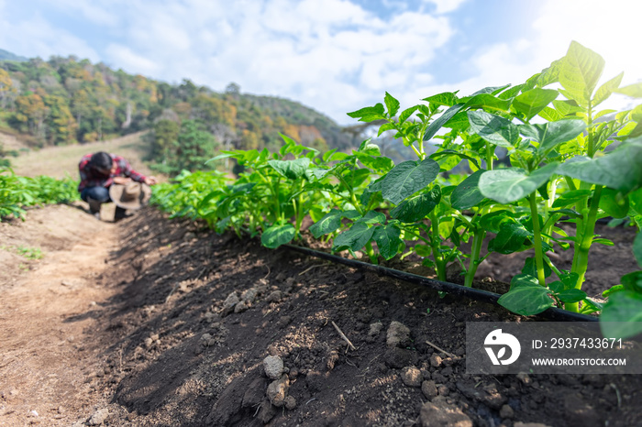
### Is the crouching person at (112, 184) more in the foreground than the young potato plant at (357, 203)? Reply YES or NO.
NO.

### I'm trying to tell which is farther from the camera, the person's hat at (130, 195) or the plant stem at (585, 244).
The person's hat.

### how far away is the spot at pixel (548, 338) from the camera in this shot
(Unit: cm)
58.0 cm.

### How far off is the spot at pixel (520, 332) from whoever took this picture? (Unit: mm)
594 mm.

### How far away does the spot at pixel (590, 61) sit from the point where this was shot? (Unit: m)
0.582 m.

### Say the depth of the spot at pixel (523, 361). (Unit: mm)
567 mm.

